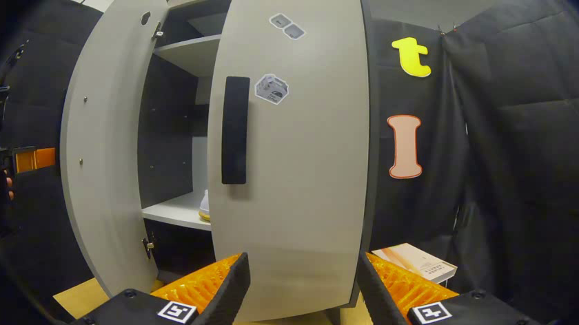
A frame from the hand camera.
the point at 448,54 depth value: 77 cm
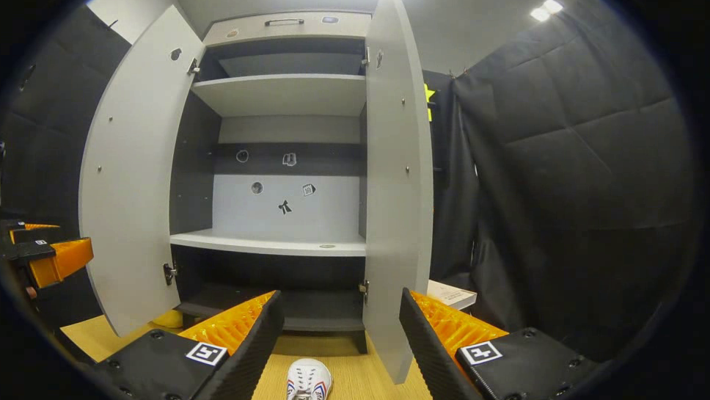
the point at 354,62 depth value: 61 cm
